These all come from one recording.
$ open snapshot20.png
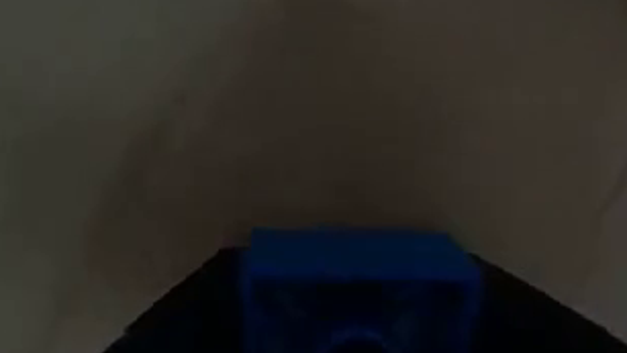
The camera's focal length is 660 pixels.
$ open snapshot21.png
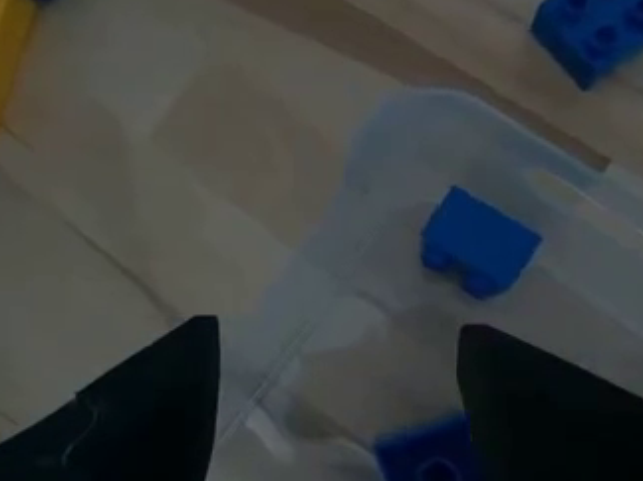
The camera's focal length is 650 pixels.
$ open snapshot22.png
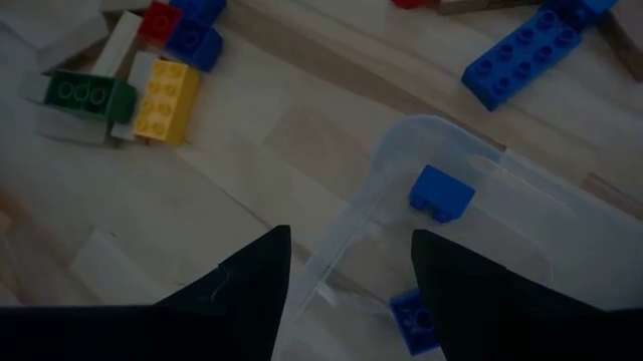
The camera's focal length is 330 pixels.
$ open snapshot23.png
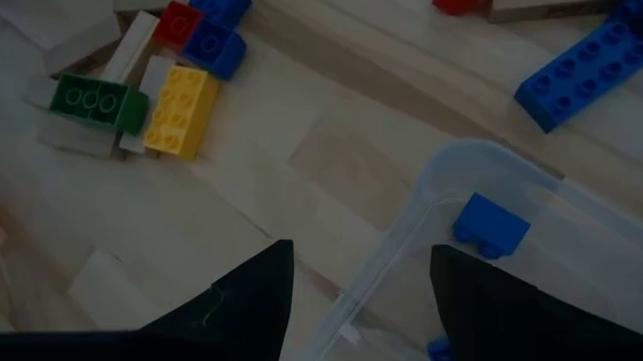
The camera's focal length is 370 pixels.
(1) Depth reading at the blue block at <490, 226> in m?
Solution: 0.189m
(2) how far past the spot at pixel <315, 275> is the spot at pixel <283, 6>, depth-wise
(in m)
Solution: 0.047m
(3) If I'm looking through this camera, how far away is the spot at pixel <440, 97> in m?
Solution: 0.244m
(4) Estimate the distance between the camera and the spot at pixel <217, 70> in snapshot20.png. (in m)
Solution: 0.095m
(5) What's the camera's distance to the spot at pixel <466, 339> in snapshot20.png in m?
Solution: 0.085m
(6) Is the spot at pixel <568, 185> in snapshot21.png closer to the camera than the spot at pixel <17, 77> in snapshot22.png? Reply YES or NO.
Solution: YES
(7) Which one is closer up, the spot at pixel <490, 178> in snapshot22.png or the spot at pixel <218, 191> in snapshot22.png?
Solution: the spot at pixel <490, 178> in snapshot22.png
